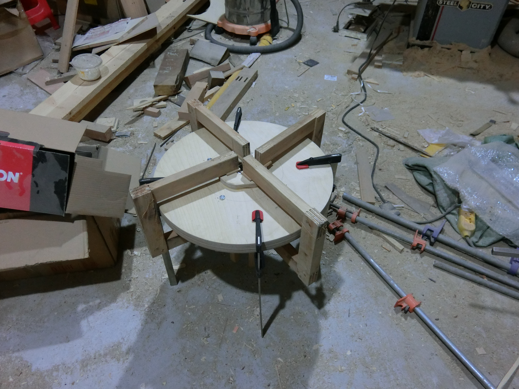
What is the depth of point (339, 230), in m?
1.415
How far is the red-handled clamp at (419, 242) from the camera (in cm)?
135.7
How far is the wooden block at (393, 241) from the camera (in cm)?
141.7
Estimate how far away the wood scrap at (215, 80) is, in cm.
217.2
